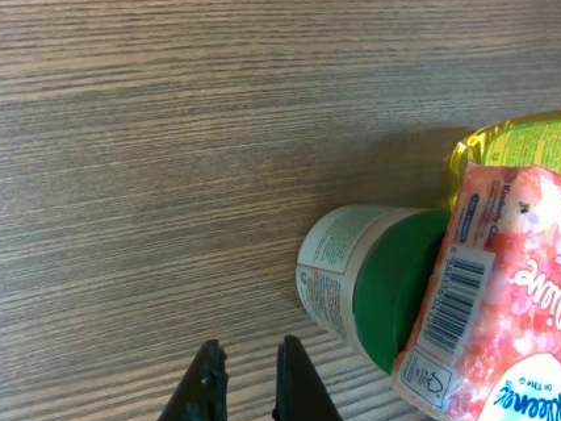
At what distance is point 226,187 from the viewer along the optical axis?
7.94 inches

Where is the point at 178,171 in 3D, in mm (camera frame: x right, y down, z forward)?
(-47, -18, 193)

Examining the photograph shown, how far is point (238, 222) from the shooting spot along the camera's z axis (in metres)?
0.205

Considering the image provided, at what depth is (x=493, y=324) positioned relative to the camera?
0.116 m

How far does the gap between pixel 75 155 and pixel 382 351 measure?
14.5cm

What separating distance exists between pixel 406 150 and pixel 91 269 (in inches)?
6.71

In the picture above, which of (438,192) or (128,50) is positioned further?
(438,192)

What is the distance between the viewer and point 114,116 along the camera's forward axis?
0.183m

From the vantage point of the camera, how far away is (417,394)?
0.405ft

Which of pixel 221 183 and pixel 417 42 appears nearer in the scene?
pixel 221 183

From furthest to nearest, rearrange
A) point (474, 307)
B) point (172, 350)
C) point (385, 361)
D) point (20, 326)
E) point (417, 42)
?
point (417, 42), point (172, 350), point (20, 326), point (385, 361), point (474, 307)

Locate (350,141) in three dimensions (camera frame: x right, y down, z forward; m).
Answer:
(0.035, -0.036, 0.223)

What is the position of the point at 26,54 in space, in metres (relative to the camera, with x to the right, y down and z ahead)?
(-0.106, -0.065, 0.170)

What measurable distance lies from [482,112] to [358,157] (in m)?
0.085

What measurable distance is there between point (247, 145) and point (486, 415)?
0.141 metres

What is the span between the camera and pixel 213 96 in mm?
197

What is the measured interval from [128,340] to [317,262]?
93 mm

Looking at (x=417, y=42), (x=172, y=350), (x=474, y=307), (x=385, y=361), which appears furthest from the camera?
(x=417, y=42)

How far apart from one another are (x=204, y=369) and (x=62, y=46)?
159mm

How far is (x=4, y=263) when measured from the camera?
17.0cm

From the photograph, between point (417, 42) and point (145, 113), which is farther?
point (417, 42)

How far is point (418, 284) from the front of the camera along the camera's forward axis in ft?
0.452

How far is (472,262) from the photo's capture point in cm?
12.2
